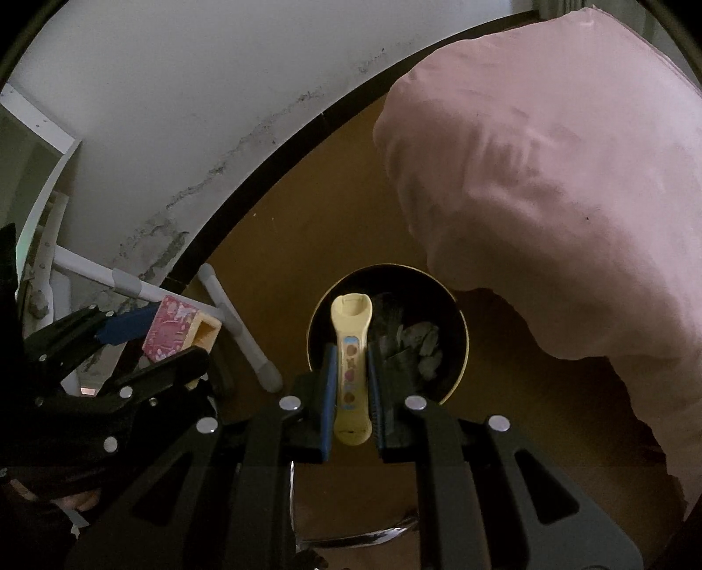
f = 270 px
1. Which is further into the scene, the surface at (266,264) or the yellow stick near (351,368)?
the surface at (266,264)
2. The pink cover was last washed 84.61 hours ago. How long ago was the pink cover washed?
It was last washed 84.61 hours ago.
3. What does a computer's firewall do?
filters network traffic
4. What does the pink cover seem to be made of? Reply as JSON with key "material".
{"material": "fabric"}
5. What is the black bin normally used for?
holding trash
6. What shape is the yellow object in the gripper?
It is long and narrow with wider, rounded ends.
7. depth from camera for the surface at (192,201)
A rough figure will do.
approx. 70 centimeters
